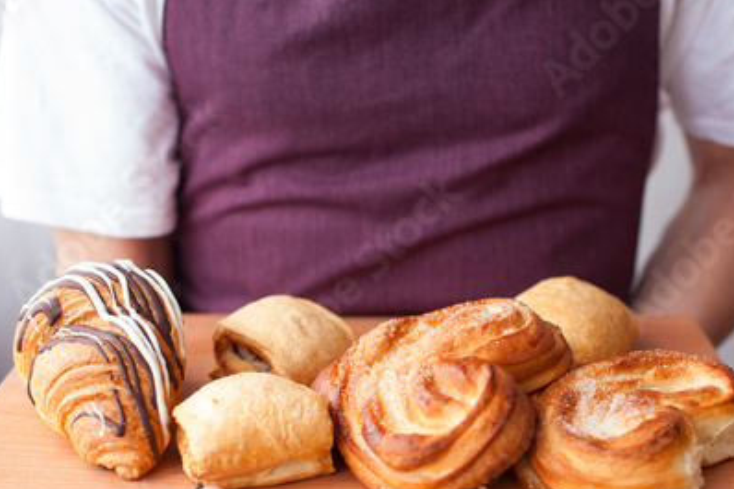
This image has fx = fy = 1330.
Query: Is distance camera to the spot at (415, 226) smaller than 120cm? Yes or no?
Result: yes
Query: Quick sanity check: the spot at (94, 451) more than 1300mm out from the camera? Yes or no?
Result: no
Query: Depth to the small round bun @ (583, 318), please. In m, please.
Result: ~0.698m
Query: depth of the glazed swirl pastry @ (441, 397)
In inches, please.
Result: ~24.0in
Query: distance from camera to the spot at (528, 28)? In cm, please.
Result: ~77.7cm
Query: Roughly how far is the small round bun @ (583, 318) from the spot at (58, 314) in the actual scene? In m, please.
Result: ~0.269m
